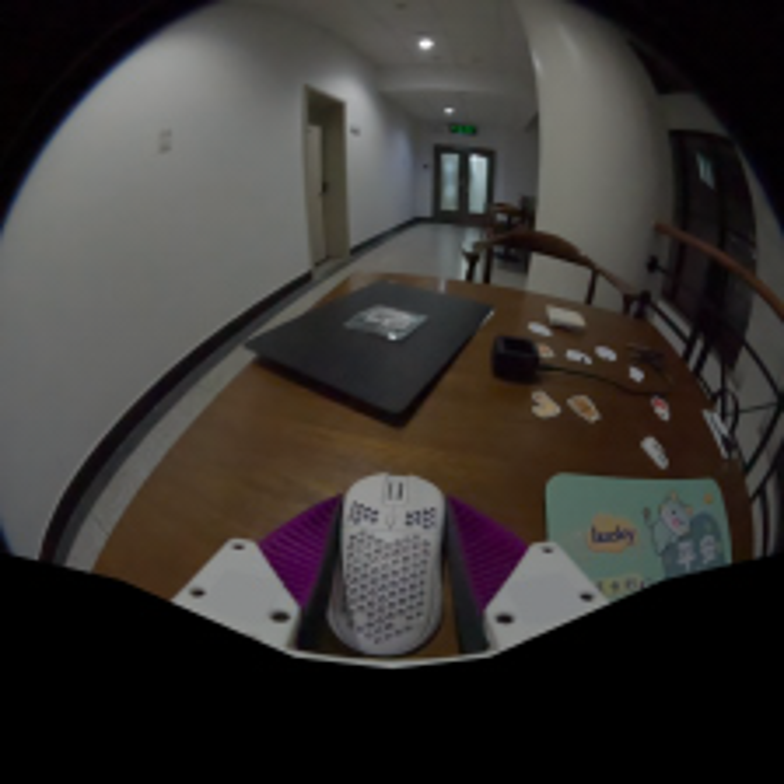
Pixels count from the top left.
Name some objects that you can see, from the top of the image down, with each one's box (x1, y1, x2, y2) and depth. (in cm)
wooden chair: [462, 228, 651, 318], 107.2 cm
black laptop: [245, 280, 494, 420], 36.1 cm
clear plastic packet: [346, 304, 427, 340], 41.4 cm
black power adapter: [494, 336, 539, 382], 31.8 cm
small sticker: [532, 392, 560, 420], 29.3 cm
small sticker: [567, 396, 602, 424], 29.5 cm

